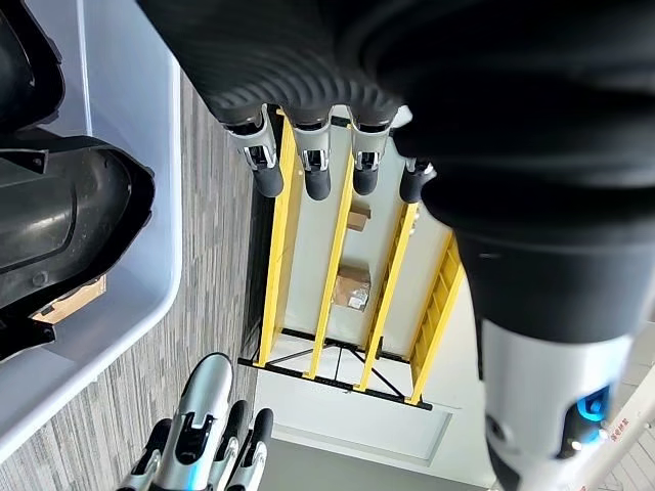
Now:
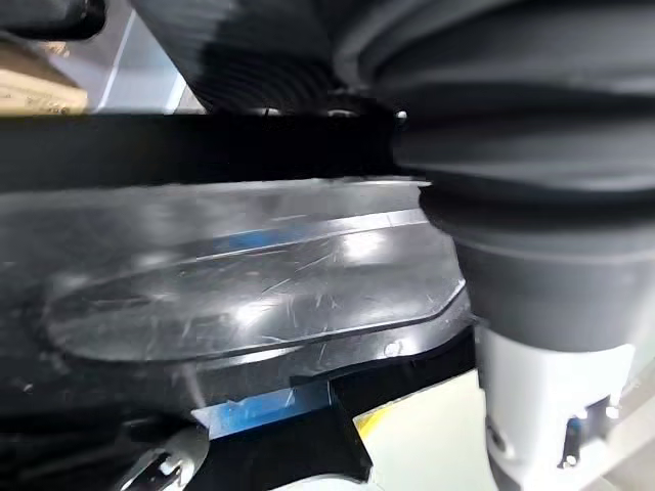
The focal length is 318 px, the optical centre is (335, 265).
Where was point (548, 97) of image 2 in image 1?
on the gripper
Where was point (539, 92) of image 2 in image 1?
on the gripper
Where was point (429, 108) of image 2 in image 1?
on the gripper
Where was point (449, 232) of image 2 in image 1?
on the gripper
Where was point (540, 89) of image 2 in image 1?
on the gripper
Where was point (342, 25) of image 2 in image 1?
on the gripper
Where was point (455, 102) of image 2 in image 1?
on the gripper
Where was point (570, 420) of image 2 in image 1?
on the gripper
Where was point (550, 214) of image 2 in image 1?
on the gripper
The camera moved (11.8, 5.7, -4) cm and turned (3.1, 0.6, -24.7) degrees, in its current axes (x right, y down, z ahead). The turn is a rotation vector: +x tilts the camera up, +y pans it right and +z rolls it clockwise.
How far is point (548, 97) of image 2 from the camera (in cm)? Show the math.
Match in image 1: it moves with the camera, so can't triangulate
Depth by eye ~ 4.4 cm
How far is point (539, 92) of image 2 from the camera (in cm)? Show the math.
Match in image 1: it moves with the camera, so can't triangulate
Depth by eye ~ 4.4 cm
